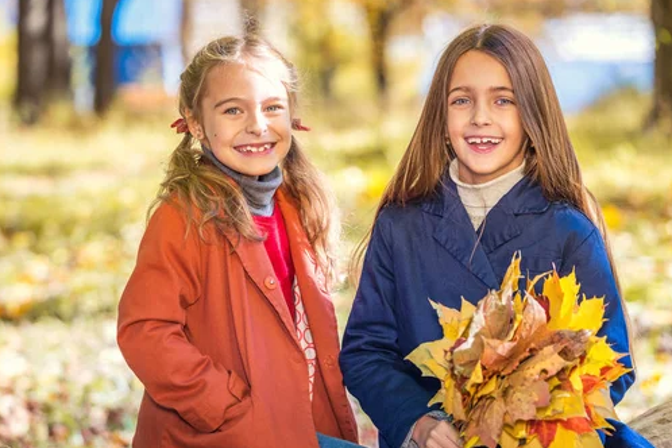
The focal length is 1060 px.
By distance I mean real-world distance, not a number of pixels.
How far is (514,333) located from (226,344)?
3.13 feet

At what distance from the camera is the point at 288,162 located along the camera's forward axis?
11.4ft

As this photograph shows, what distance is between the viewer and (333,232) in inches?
135

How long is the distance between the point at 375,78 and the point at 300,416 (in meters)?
23.6

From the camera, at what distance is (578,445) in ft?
8.03

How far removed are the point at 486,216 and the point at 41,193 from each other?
8390 mm

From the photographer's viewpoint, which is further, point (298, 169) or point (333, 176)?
point (333, 176)

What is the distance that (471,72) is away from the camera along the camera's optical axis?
3024mm

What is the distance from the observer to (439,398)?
2596 millimetres

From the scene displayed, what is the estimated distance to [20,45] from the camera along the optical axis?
1654 cm

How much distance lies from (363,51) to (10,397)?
26.8m

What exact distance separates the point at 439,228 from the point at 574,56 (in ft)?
125

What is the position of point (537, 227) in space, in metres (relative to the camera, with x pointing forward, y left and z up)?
(2.94, -0.56, -0.01)

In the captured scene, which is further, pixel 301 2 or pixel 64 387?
pixel 301 2

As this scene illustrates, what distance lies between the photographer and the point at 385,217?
3125mm

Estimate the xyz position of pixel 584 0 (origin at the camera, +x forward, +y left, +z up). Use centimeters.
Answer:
(3308, -772, 693)

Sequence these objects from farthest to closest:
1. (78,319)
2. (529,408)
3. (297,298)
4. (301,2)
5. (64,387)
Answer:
(301,2) > (78,319) > (64,387) > (297,298) > (529,408)

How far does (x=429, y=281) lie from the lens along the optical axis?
300cm

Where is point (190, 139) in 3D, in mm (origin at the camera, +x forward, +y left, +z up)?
(3372, 462, 269)

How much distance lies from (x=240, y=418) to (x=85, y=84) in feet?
104

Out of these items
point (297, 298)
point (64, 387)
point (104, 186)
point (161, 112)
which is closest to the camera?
point (297, 298)

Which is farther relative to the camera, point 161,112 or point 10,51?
point 10,51

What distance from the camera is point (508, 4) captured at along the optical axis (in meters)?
28.1
